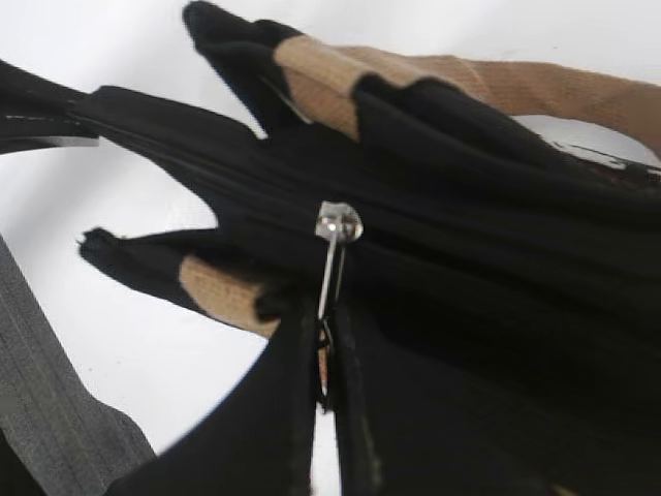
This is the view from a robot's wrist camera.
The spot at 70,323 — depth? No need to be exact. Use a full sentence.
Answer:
Measured from the camera, the spot at 70,323 is 415 mm away.
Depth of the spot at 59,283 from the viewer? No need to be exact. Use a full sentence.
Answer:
The range from the camera to the spot at 59,283 is 426 mm.
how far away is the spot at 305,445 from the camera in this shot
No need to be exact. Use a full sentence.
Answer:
The picture puts the spot at 305,445 at a depth of 64 mm.
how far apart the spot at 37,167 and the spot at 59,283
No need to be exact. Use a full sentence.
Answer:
From the spot at 37,167 to the spot at 59,283 it is 108 mm.
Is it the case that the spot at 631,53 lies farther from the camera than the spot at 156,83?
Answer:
No.
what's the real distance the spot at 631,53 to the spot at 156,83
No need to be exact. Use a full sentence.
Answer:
The distance separating the spot at 631,53 and the spot at 156,83 is roughly 327 mm.
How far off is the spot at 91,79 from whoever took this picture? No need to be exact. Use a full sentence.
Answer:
The spot at 91,79 is at a depth of 436 mm.
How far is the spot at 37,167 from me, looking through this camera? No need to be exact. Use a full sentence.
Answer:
From where the picture was taken, the spot at 37,167 is about 453 mm away.
